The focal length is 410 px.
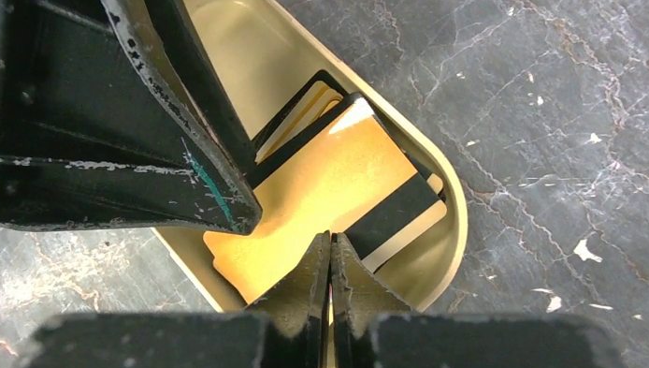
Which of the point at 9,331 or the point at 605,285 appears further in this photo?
the point at 9,331

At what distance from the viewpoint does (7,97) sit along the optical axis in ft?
0.29

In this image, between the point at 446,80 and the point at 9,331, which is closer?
the point at 446,80

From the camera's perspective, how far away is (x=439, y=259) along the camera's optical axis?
14.4 cm

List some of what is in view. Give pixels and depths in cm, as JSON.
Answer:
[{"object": "tan oval tray", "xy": [453, 235], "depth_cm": 14.0}, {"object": "gold card", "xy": [313, 188], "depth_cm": 15.7}, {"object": "grey marbled bench", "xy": [576, 110], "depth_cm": 16.3}]

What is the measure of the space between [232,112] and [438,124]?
8.8cm

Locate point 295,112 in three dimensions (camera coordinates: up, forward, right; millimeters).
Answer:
(32, 186, -13)

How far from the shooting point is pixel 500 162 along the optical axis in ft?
0.56

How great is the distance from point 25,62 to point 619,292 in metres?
0.21

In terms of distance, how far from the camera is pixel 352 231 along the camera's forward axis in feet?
0.50

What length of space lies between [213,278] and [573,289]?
0.15 m

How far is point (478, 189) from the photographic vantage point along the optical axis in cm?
17.3

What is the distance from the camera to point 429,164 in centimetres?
14.7

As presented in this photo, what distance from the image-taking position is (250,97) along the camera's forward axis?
7.95 inches

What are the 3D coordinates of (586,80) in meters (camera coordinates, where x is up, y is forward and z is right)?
(0.042, 0.163, 0.108)

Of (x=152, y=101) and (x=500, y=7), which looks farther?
(x=500, y=7)

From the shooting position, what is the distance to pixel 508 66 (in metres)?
0.17

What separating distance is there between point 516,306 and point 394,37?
0.13 meters
